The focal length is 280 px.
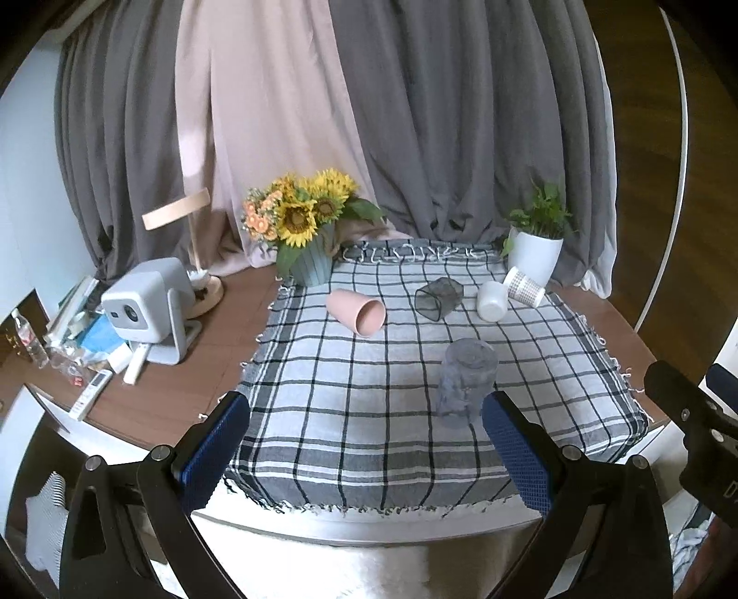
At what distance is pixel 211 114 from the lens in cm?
53.1

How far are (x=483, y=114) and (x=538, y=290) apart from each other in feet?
1.405

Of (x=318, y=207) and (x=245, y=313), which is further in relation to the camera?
(x=245, y=313)

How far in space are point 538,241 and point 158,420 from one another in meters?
0.842

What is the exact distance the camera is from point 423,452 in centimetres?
33.4

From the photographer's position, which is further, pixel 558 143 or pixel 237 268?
pixel 237 268

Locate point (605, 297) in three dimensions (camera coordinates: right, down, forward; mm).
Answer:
(685, -45, 591)

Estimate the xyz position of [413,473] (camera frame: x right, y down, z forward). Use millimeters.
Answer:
(61, 201, 311)

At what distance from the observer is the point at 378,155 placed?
65.4 centimetres

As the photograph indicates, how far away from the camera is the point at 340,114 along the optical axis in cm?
58.2

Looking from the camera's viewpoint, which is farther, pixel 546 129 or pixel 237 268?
pixel 237 268

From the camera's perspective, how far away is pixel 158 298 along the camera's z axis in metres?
0.416

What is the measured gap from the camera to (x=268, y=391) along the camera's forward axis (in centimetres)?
43.0

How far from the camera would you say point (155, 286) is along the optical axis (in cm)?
41.0

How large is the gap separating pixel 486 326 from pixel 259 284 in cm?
57.9

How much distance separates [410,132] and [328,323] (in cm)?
48.0

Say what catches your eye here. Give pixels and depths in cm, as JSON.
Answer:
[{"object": "pink cup", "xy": [356, 310], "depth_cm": 49.1}, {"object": "white patterned cup", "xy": [524, 287], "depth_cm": 56.3}, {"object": "potted plant", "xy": [538, 244], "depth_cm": 54.1}, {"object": "sunflower vase", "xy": [309, 231], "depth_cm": 52.7}, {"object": "checked cloth", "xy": [369, 406], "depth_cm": 40.3}, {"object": "white projector", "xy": [148, 309], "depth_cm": 39.1}]

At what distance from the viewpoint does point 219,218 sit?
0.749m
